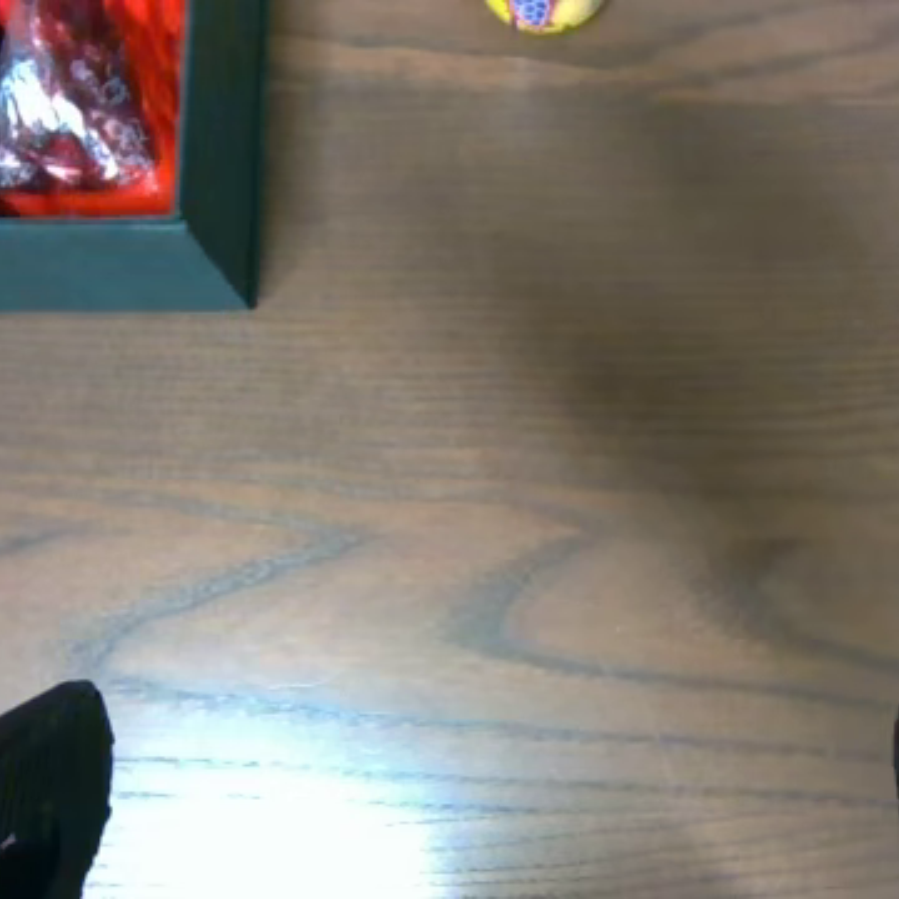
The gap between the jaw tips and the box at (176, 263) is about 21.5 cm.
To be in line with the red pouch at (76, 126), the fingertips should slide 14.3 cm to the left.
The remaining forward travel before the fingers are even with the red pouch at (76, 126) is 22.1 cm.
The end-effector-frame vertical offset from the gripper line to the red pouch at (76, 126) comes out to 5.7 cm up.
